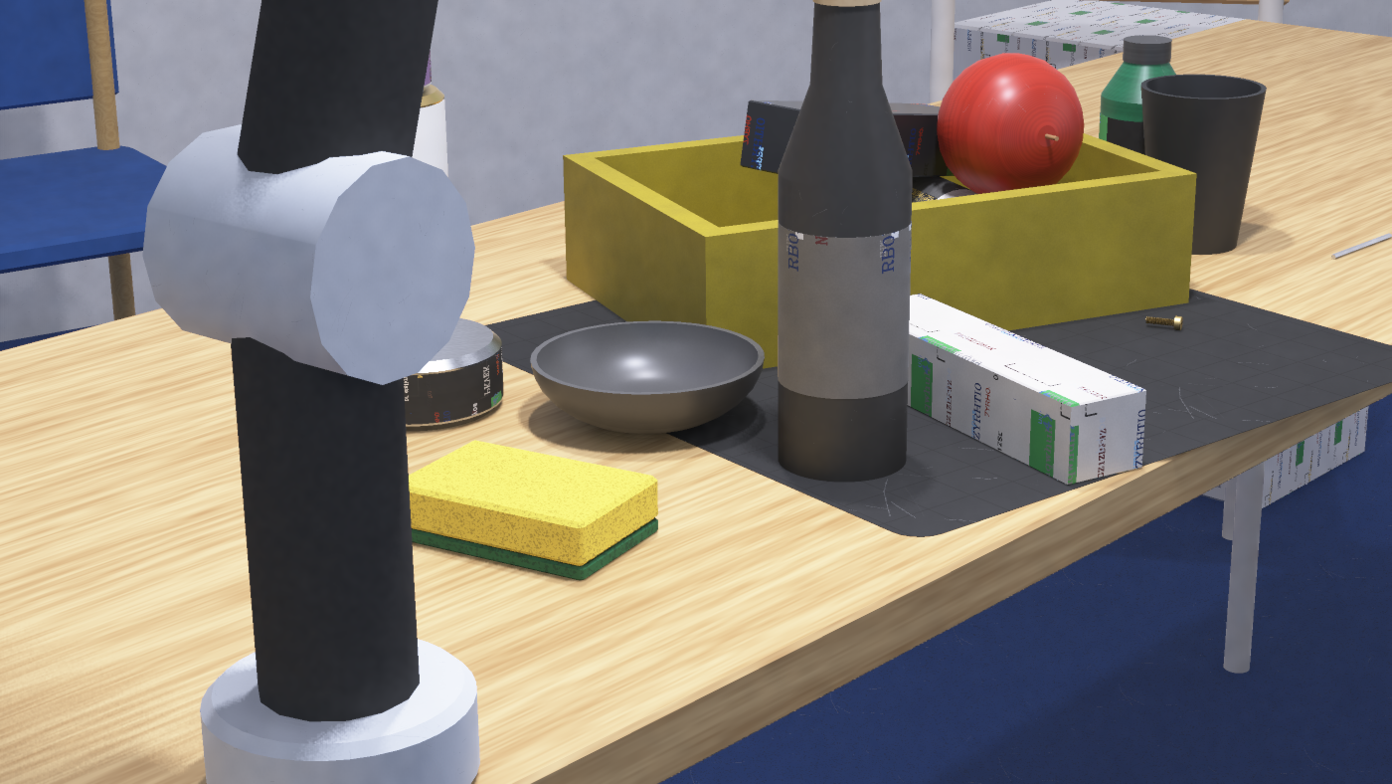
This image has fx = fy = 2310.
what depth is the sponge at 531,508 at
Measure in meters. Answer in JSON.
Answer: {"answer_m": 0.96}
Depth estimate for the spot at pixel 959,104, please. Measure in meters. Answer in JSON.
Answer: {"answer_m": 1.29}
From the camera's point of view, which is nearer: the box at 1022,396 or the cup at 1206,145? Answer in JSON.
Answer: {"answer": "box"}
How far does the spot at pixel 629,215 lie from the point of view of this shot? Measure in meters. Answer in JSON.
Answer: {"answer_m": 1.26}
Which is nearer in depth, the spot at pixel 1201,644 or the spot at pixel 335,413? Answer in JSON.
Answer: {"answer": "spot at pixel 335,413"}
Is the spot at pixel 1142,516 less than 2.4 m from the camera? Answer in JSON.
Answer: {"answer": true}
Now find how far the sponge at 531,508 is from the cup at 1206,145. Measure in meters. Answer in JSON.
Answer: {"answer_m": 0.59}
From the camera, how far is the spot at pixel 1220,86? Measure in meters. Answer in JSON.
Answer: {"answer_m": 1.43}
